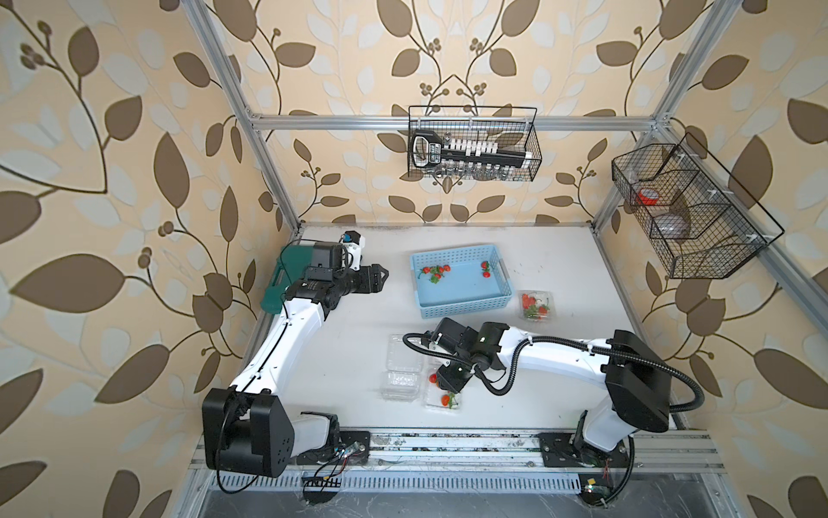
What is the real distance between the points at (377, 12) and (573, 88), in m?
0.55
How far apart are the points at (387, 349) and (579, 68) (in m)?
0.92
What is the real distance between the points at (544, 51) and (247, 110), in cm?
82.7
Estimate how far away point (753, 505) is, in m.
0.67
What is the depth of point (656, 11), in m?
0.74
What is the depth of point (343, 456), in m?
0.74
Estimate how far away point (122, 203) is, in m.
0.58
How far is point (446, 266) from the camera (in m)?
1.09
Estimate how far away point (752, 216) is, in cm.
66.8
